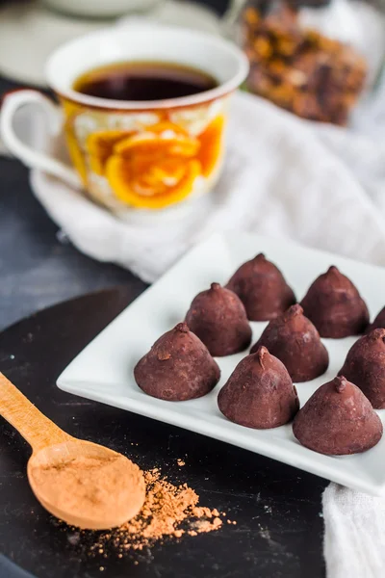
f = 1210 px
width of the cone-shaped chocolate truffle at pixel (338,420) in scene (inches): 1.2
